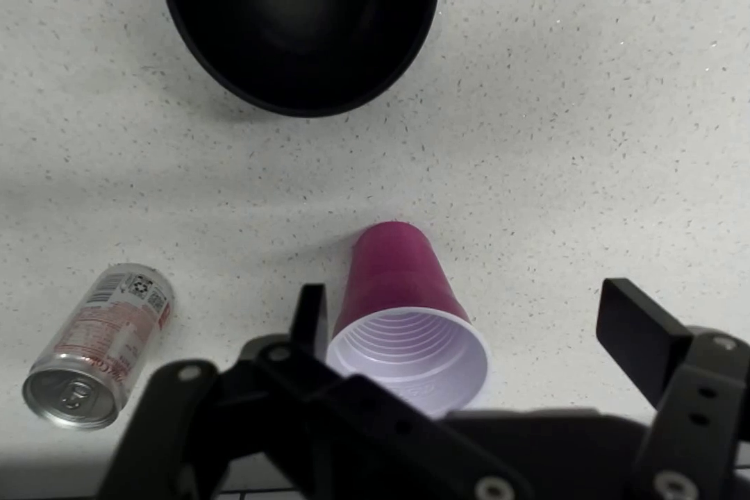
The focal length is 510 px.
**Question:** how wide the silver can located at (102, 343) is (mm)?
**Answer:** The physical width of the silver can located at (102, 343) comes out to 53 mm.

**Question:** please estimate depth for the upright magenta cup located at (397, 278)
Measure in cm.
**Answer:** The range from the camera to the upright magenta cup located at (397, 278) is 28.1 cm.

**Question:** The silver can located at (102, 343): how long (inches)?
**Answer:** The estimate for the length of the silver can located at (102, 343) is 4.4 in.

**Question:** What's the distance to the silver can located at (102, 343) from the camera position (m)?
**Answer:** The camera sees the silver can located at (102, 343) at a depth of 0.304 m.

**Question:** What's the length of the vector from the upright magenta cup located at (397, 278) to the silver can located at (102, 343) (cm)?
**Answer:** From the upright magenta cup located at (397, 278) to the silver can located at (102, 343) it is 18.1 cm.

